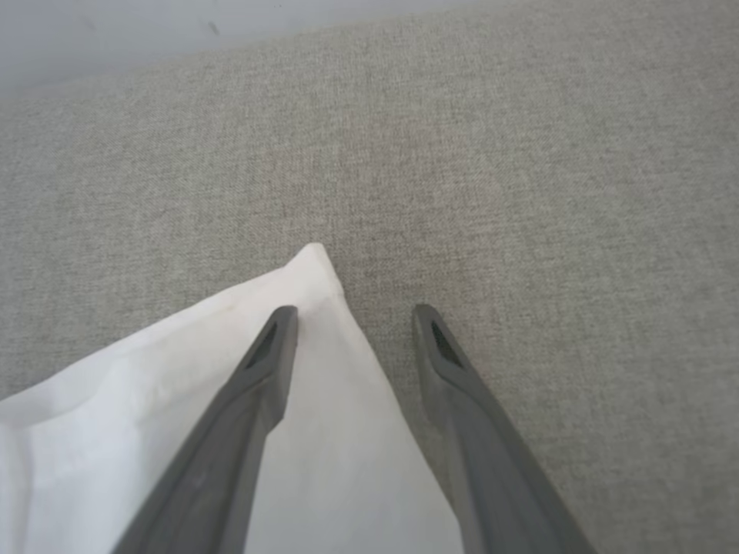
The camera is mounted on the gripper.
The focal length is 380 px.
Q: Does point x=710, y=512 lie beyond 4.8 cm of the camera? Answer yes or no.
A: Yes.
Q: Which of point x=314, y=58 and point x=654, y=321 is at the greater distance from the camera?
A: Point x=314, y=58.
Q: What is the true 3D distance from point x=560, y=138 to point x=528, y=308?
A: 5.9 cm.
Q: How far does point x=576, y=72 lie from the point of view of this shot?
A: 13.2 cm.
